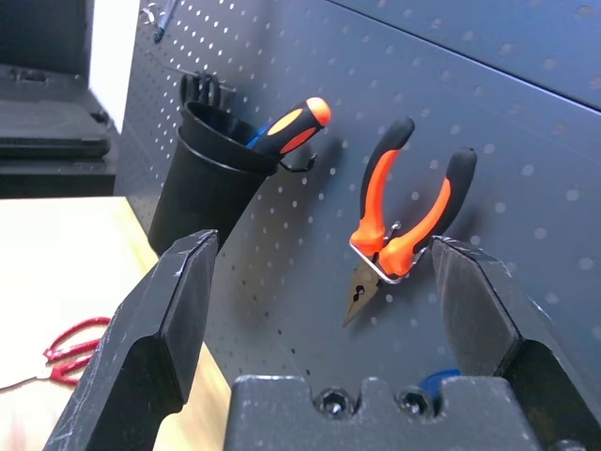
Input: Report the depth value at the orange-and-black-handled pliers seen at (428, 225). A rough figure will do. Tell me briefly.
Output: Looks like 22 cm.
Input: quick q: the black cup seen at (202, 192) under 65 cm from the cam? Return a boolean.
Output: True
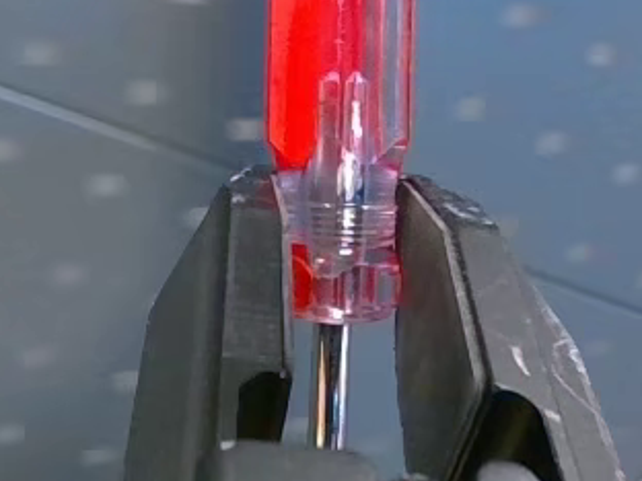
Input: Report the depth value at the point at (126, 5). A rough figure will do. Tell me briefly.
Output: Looks like 18 cm.
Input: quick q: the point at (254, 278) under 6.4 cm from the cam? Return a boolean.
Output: False
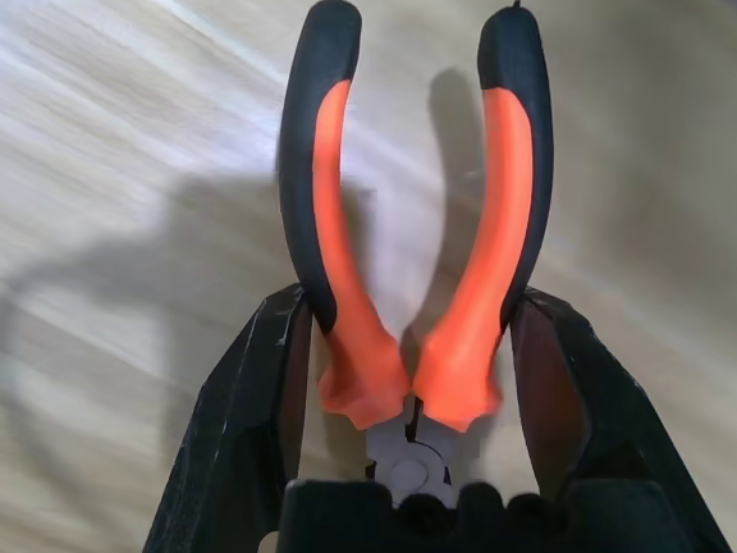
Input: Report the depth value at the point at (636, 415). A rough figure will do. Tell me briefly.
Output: Looks like 8 cm.
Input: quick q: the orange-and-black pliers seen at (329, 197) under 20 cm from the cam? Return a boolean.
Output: True
